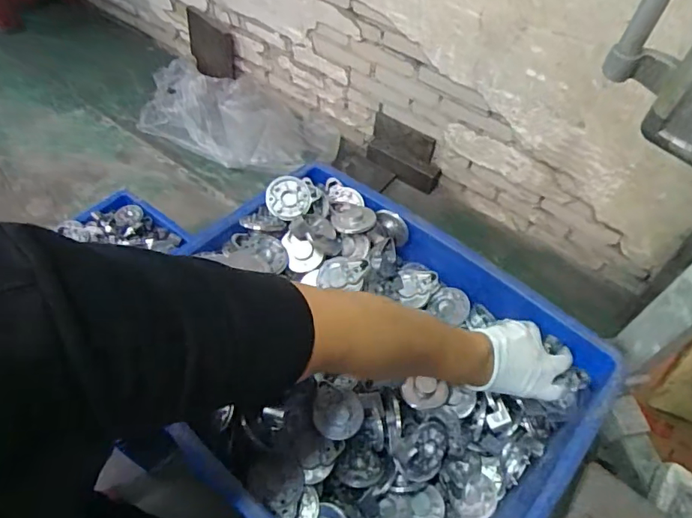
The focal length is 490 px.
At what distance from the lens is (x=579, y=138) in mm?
1283

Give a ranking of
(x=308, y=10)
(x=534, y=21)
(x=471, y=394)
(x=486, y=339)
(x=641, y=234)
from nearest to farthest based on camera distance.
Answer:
(x=486, y=339) → (x=471, y=394) → (x=534, y=21) → (x=641, y=234) → (x=308, y=10)

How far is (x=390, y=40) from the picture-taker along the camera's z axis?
56.75 inches

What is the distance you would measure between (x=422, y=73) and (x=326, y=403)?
1.14m

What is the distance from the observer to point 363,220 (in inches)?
27.00

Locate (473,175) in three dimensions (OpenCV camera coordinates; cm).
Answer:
(41.9, -27.5, 160.6)

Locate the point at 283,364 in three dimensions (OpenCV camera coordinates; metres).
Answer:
(-0.044, 0.075, 0.344)

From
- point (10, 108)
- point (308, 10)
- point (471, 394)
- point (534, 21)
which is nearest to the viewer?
point (471, 394)

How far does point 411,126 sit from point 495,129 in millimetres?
299

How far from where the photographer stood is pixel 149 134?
178.2 centimetres

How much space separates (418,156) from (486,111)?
1.043 feet

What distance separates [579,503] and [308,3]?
1.53 metres

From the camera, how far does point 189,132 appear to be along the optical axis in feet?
5.83

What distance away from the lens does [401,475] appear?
0.63 m

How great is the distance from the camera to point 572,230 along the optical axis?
150.6 cm

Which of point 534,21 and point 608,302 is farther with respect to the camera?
point 608,302

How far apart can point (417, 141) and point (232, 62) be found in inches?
32.75

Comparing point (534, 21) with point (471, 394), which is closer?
point (471, 394)

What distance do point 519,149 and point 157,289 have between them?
1338 millimetres

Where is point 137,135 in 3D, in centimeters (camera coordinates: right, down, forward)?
(-75.8, -45.1, 177.8)

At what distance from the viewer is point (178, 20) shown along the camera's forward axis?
1915 mm

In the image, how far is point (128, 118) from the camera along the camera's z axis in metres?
1.79

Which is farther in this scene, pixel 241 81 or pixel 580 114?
pixel 241 81
